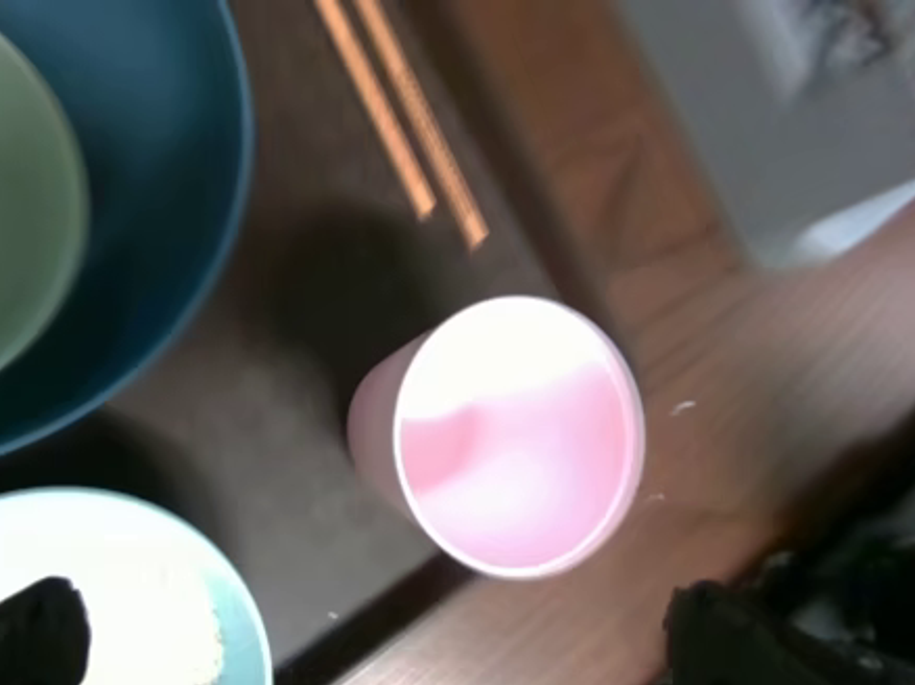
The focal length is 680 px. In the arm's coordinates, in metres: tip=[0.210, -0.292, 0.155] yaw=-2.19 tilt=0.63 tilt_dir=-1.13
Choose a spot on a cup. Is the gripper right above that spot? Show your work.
Cup: at (494, 414)
Going straight down, the gripper lands at: (226, 505)
Error right in the picture ≈ 0.096 m
Error up in the picture ≈ 0.034 m
Picture right, in the arm's axes = (cos(yaw), sin(yaw)) = (cos(-2.19), sin(-2.19)) = (-0.580, -0.814)
Picture up, in the arm's axes = (-sin(yaw), cos(yaw)) = (0.814, -0.580)
Move = error right · picture right + error up · picture up = 0.096 · (-0.580, -0.814) + 0.034 · (0.814, -0.580) = (-0.028, -0.098) m
Target = tip + move = (0.210, -0.292) + (-0.028, -0.098) = (0.182, -0.390) m
Length of the move = √((-0.028)² + (-0.098)²) = 0.102 m
Lined up (within 0.02 m)? 0.102 ≥ 0.02, so no
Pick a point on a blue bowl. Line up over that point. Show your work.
Blue bowl: at (136, 59)
Going straight down, the gripper lands at: (226, 505)
Error right in the picture ≈ -0.036 m
Error up in the picture ≈ 0.146 m
Picture right, in the arm's axes = (cos(yaw), sin(yaw)) = (cos(-2.19), sin(-2.19)) = (-0.580, -0.814)
Picture up, in the arm's axes = (-sin(yaw), cos(yaw)) = (0.814, -0.580)
Move = error right · picture right + error up · picture up = -0.036 · (-0.580, -0.814) + 0.146 · (0.814, -0.580) = (0.140, -0.055) m
Target = tip + move = (0.210, -0.292) + (0.140, -0.055) = (0.350, -0.347) m
Length of the move = √(0.140² + (-0.055)²) = 0.150 m
Lined up already (within 0.02 m)? 0.150 ≥ 0.02, so no
